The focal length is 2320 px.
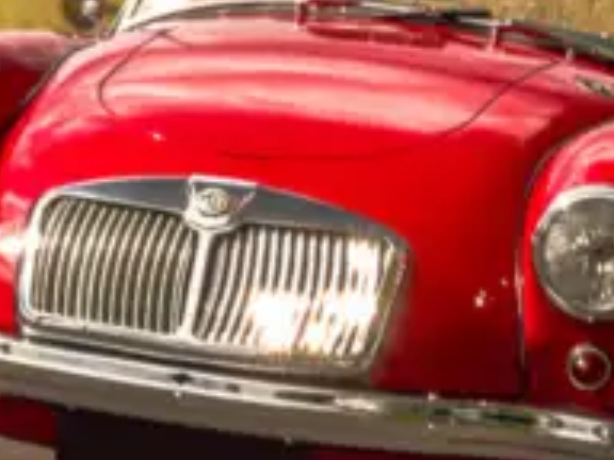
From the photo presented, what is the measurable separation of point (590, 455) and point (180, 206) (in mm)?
830

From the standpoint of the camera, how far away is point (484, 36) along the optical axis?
18.5 ft

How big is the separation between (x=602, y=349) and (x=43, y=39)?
1564mm

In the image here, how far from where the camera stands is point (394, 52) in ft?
17.4

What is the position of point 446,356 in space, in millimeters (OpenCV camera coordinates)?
(237, 223, 4276)

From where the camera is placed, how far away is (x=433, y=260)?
432 centimetres

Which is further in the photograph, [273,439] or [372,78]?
[372,78]

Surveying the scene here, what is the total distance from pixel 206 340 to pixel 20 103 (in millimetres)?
833

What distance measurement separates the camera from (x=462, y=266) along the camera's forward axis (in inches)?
170

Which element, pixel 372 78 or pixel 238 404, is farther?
pixel 372 78

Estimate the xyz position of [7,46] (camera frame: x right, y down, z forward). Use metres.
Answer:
(-0.63, -0.40, 4.99)

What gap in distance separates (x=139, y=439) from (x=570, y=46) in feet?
6.23

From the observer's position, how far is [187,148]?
4.44 meters

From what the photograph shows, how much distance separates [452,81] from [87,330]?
1118 millimetres

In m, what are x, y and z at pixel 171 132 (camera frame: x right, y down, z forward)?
(-0.26, -0.19, 4.50)

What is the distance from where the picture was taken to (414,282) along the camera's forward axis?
4.30m

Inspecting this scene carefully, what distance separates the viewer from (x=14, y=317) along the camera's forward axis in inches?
171

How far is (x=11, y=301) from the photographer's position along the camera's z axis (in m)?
4.37

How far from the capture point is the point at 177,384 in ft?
13.7

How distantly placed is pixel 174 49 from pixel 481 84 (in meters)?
0.67
